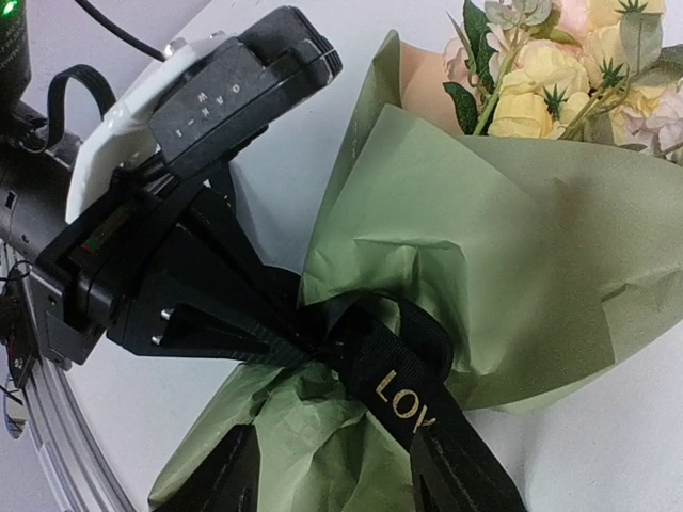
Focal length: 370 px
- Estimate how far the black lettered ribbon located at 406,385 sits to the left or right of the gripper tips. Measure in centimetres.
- right 2.3 centimetres
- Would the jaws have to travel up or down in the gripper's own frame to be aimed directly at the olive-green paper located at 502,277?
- up
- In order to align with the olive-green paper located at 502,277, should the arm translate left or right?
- right
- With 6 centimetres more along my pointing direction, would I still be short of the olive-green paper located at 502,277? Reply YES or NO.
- NO
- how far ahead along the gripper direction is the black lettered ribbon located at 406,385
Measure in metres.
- approx. 0.027 metres
